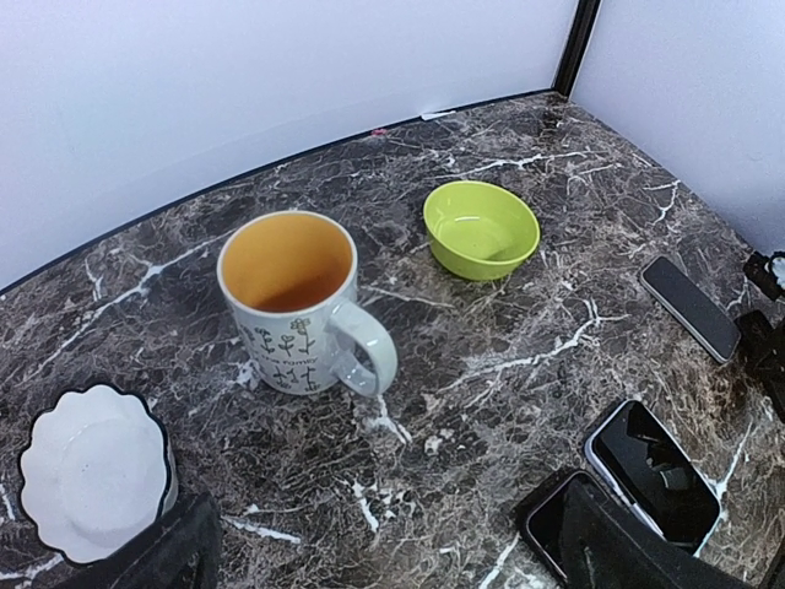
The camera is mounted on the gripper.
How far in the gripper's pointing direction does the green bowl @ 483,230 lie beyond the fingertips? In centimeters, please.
35.8

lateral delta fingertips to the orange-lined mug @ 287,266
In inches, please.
left: 2.9

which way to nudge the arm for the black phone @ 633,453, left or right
right

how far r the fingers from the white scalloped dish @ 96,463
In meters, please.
0.295

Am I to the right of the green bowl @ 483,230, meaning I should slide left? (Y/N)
N

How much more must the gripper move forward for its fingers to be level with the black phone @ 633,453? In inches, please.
6.0

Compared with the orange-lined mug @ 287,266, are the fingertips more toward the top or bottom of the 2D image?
bottom

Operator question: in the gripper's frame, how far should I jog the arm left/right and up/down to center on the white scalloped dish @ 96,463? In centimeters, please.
left: 23.0, down: 14.0

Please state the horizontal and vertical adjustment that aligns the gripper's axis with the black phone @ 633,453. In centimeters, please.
right: 20.7, down: 15.2

